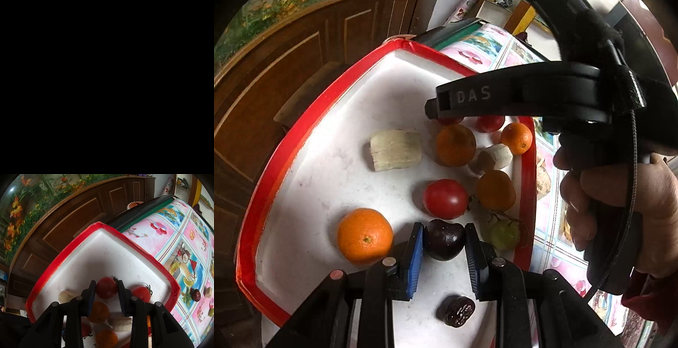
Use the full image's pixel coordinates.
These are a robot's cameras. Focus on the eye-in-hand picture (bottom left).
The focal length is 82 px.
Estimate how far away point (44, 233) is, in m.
0.543
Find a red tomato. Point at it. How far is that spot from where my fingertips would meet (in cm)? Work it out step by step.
Where the fingertips would meet: pixel (107, 285), depth ≈ 12.9 cm
Red tomato: pixel (106, 289), depth ≈ 10.6 cm
Forward = object depth - fingertip depth = 10.6 - 12.9 = -2.3 cm
Right of the fingertips ≈ -0.1 cm
Down from the fingertips ≈ -0.1 cm
Total distance = √(forward² + right² + down²) = √((-2.3)² + (-0.1)² + (-0.1)²) = 2.3 cm
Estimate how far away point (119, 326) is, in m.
0.085
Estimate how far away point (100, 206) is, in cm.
74.8
